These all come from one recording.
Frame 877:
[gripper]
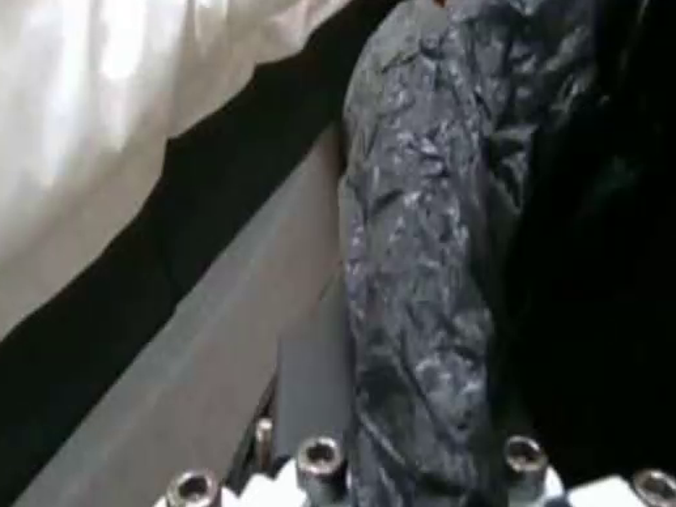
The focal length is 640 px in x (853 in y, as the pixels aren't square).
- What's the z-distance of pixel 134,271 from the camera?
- 0.533 meters.
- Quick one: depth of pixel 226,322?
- 0.609 meters.
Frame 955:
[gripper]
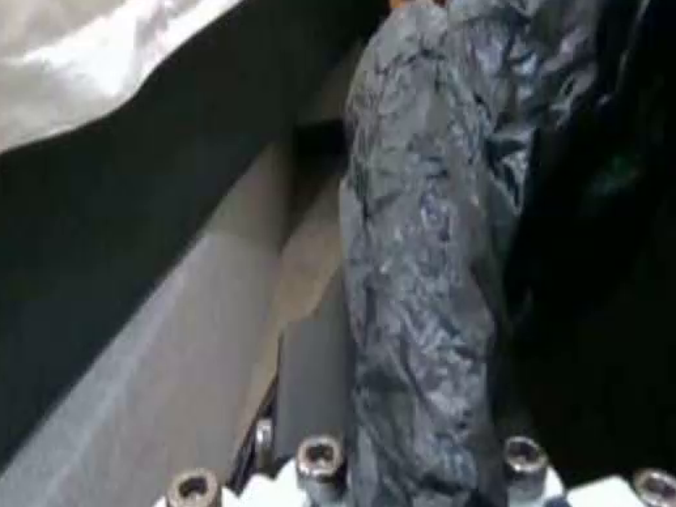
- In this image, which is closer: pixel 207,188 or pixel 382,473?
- Pixel 382,473.
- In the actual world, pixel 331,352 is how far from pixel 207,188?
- 0.451 meters.
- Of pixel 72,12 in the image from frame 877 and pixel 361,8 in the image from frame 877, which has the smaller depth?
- Pixel 72,12 in the image from frame 877.
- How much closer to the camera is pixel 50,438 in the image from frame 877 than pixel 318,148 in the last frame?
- 0.772 meters.
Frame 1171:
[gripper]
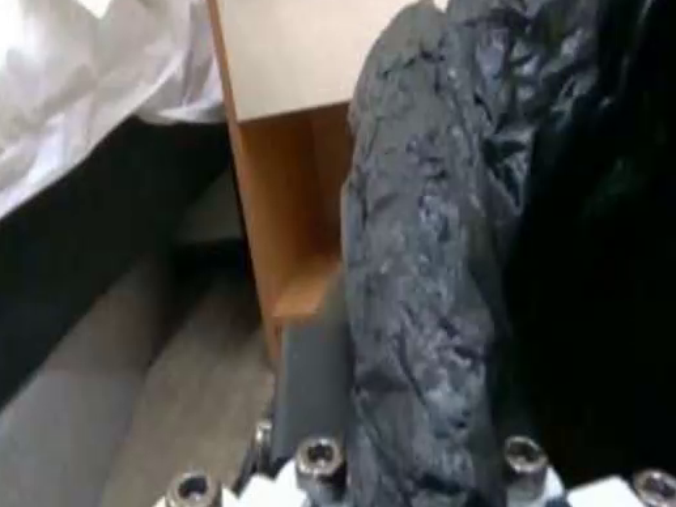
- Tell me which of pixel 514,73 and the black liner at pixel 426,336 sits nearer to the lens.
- The black liner at pixel 426,336.
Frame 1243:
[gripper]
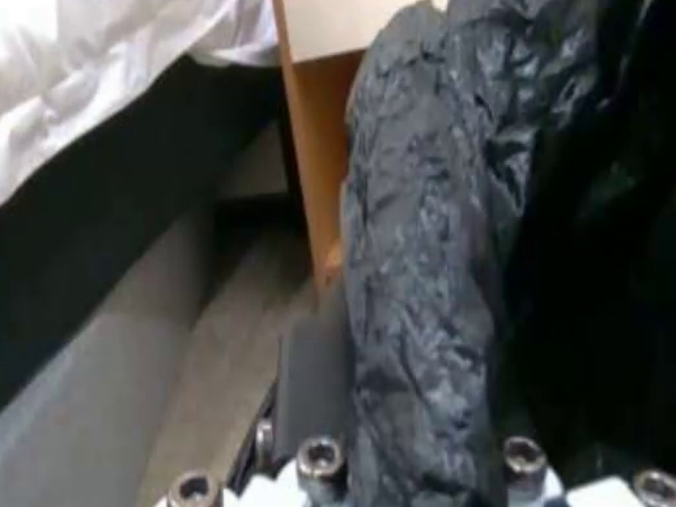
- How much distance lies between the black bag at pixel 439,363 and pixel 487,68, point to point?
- 0.049 meters.
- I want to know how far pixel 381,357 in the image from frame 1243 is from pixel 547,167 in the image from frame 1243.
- 0.046 meters.
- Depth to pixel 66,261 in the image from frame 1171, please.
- 0.632 meters.
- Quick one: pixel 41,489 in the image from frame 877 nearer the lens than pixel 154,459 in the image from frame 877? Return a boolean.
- True
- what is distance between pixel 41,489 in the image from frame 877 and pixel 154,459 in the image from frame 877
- 0.097 meters.
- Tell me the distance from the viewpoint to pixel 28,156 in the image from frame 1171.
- 0.525 meters.
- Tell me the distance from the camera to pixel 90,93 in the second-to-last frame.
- 0.587 meters.
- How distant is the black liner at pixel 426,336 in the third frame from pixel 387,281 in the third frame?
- 0.010 meters.
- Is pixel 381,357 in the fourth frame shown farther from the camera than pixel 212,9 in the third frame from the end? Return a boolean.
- False
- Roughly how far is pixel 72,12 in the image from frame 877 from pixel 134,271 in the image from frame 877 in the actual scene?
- 0.196 meters.
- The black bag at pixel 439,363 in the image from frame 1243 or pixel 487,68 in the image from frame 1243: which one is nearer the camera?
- The black bag at pixel 439,363 in the image from frame 1243.
